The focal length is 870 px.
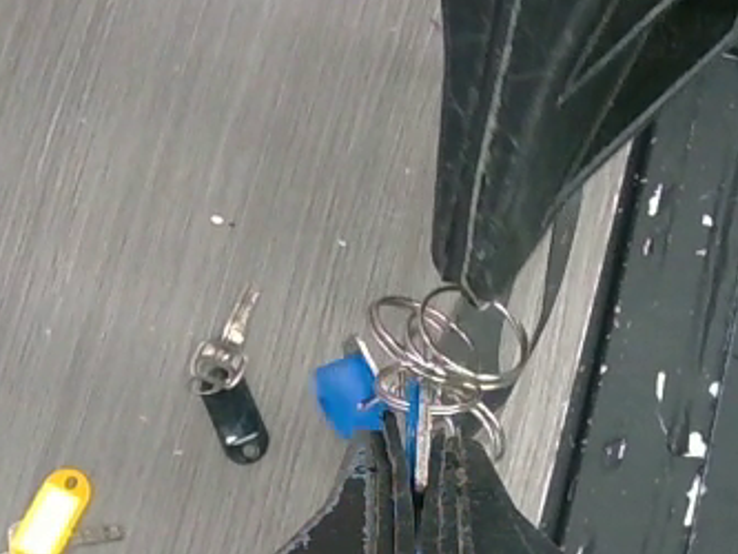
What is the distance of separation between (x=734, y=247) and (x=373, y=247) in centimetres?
18.2

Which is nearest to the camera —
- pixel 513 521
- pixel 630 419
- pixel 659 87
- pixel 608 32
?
pixel 513 521

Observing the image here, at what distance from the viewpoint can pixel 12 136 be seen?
0.448 meters

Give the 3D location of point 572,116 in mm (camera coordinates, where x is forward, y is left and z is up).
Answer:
(152, -36, 28)

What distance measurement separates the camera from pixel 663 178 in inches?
17.20

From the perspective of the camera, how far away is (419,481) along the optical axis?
0.370ft

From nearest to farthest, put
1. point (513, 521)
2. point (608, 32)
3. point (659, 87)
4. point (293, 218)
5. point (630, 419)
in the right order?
point (513, 521) → point (608, 32) → point (659, 87) → point (630, 419) → point (293, 218)

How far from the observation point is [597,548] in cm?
39.6

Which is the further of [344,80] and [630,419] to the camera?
[344,80]

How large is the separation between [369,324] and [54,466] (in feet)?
0.527

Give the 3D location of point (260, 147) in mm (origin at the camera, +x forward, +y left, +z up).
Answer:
(445, 53, 64)

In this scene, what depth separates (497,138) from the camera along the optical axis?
0.146 m

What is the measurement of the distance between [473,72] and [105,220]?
1.069ft

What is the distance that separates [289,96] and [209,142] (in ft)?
0.152

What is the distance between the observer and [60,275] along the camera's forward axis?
43.2 centimetres

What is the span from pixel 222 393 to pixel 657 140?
25.1 centimetres

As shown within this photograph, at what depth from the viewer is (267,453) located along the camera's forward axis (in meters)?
0.411

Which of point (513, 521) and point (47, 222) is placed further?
point (47, 222)

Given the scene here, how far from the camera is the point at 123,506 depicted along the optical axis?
0.407m

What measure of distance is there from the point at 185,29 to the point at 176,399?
0.615 feet

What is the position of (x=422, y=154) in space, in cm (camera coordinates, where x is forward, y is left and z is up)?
(44.3, -2.7, 6.1)

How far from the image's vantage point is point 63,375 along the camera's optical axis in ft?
1.381

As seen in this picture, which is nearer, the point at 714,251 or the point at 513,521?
the point at 513,521
